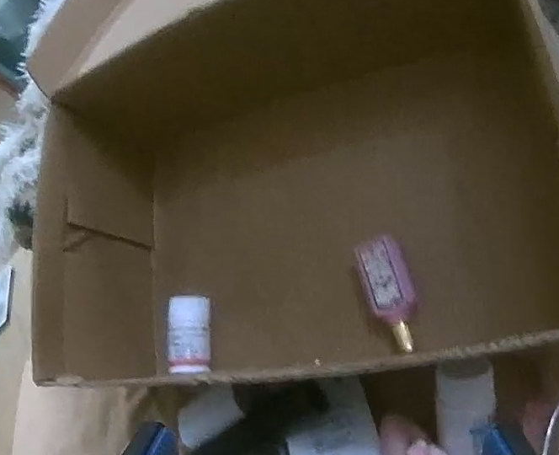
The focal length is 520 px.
1. Distance of point column 545, row 231 relative to point column 176, row 111?
a: 242 millimeters
b: 508 millimeters
c: 1066 millimeters
a
2. Which is the more distant of point column 176, row 111 and point column 231, row 18?
a: point column 176, row 111
b: point column 231, row 18
a
3. I'd like the distance from the camera to point column 354, row 82.
a: 994 millimeters
b: 316 millimeters
c: 560 millimeters
d: 178 millimeters
b
4. If I'm looking through this camera, how far away is point column 545, row 231?
a: 341 millimeters
b: 235 millimeters
c: 162 millimeters
b
5. What's the camera depth reading for point column 151, row 350?
a: 198 millimeters
b: 68 millimeters
c: 339 millimeters
d: 116 millimeters
c
